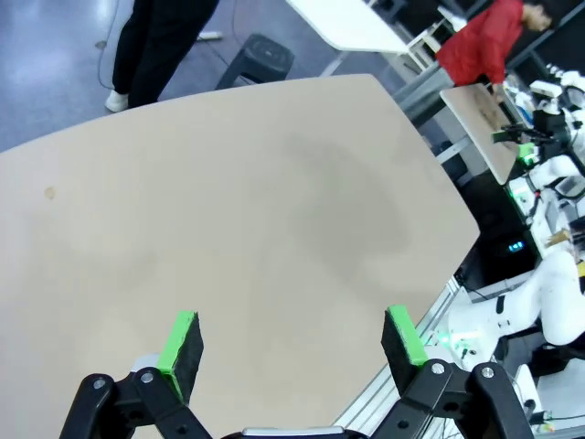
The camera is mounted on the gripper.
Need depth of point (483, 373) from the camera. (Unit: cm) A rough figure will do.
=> Roughly 9 cm.
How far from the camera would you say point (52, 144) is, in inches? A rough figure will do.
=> Roughly 16 in.
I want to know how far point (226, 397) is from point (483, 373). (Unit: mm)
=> Roughly 381 mm.
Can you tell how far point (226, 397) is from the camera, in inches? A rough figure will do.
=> Roughly 15 in.
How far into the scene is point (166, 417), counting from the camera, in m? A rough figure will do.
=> Roughly 0.08 m.
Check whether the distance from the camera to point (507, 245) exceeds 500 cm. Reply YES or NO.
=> NO.
